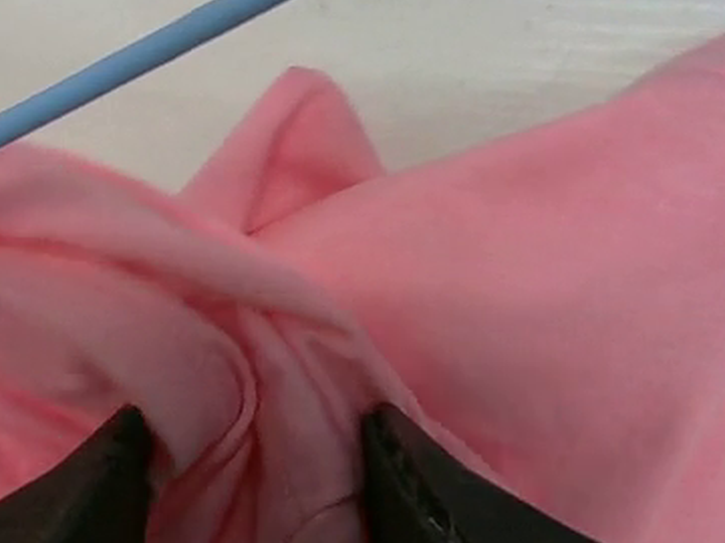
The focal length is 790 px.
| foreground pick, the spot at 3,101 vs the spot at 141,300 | The spot at 141,300. |
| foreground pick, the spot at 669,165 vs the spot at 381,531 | The spot at 381,531. |
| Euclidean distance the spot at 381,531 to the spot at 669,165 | 9.3 cm. |
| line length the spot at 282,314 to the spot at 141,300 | 2.6 cm. |
